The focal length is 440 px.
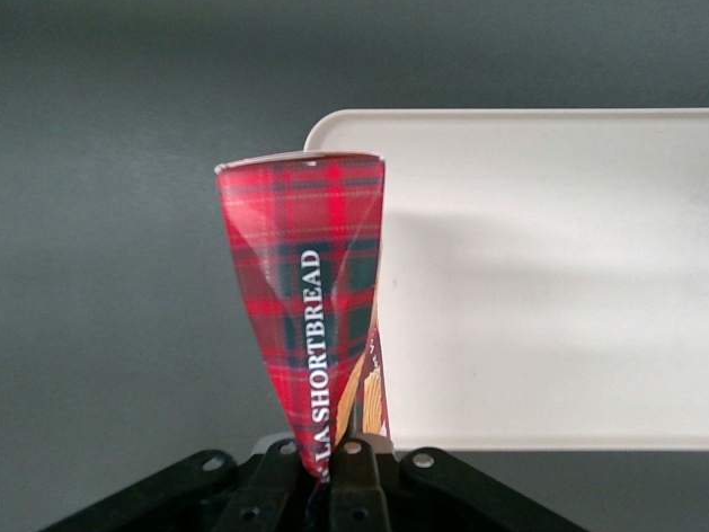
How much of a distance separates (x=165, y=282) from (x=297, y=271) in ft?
0.930

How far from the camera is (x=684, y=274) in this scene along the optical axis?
331mm

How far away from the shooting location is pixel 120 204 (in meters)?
0.343

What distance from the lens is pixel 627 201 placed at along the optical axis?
0.325m

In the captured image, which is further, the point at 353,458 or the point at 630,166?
the point at 630,166

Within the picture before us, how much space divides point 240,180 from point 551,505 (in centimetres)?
39.5

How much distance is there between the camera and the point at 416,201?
33.1 cm

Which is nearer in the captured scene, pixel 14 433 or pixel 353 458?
pixel 353 458

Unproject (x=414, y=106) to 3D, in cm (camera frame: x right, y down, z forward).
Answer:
(4.4, -11.8, 32.3)

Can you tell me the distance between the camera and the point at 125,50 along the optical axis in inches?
12.83

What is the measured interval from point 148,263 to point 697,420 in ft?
1.506

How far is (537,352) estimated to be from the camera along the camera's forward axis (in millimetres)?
343

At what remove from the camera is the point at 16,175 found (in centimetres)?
34.3

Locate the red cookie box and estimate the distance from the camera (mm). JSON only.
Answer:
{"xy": [312, 296], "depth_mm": 104}

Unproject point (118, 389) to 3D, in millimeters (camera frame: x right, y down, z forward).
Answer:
(-197, 103, 365)

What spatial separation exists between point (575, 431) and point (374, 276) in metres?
0.326

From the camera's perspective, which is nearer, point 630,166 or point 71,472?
point 630,166

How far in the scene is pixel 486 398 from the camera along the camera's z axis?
1.149ft
